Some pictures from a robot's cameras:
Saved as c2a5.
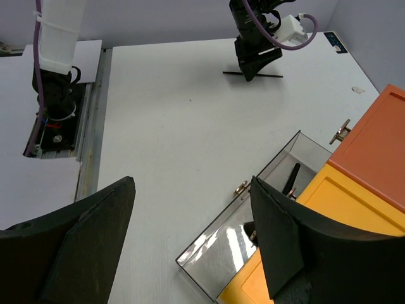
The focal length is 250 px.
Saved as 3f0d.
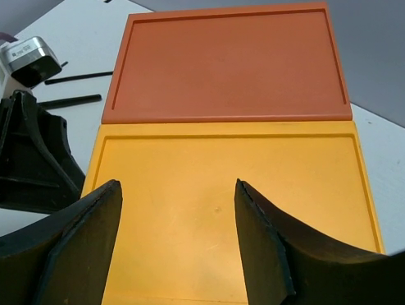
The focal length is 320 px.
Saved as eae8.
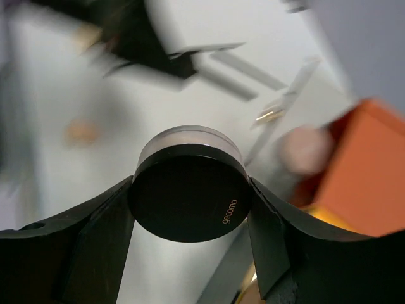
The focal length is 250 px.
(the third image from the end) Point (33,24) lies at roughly 27.3in from the camera.
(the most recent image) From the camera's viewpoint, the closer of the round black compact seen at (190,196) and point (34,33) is the round black compact seen at (190,196).
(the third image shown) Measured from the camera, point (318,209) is 9.8in away.
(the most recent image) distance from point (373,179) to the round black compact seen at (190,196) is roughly 9.6in
